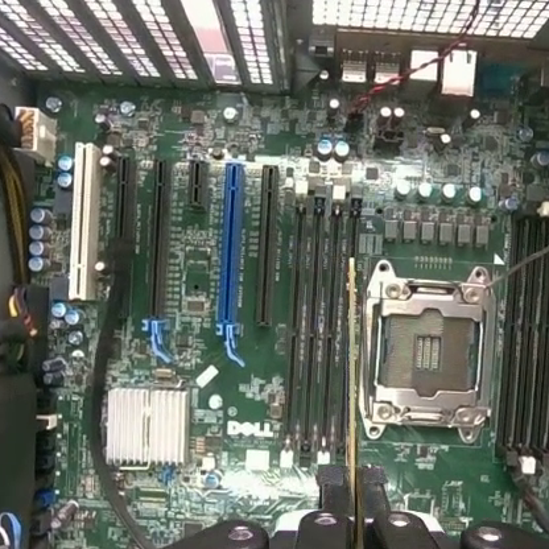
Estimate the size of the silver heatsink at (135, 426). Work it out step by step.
Actual size ~ 4.6 cm
Opposite edges: (107, 426), (188, 426)
Size in the image = 188 - 107 = 81 px
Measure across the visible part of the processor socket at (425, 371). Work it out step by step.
Actual size ~ 8.3 cm
Opposite edges: (423, 425), (431, 280)
Size in the image = sqrt((431 - 423)**2 + (425 - 280)**2) = 145 px
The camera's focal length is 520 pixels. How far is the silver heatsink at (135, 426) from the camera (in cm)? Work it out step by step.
Depth = focal length * actual size / size in the image = 520 * 4.6 / 81 = 29.5 cm
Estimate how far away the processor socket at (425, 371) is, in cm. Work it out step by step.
Depth = focal length * actual size / size in the image = 520 * 8.3 / 145 = 29.8 cm
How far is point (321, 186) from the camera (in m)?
0.280
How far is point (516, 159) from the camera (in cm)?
30.0
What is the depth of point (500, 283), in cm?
30.1
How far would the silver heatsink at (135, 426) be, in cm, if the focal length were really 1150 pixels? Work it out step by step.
Depth = focal length * actual size / size in the image = 1150 * 4.6 / 81 = 65.3 cm
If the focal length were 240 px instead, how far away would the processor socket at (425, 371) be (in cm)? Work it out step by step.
Depth = focal length * actual size / size in the image = 240 * 8.3 / 145 = 13.7 cm
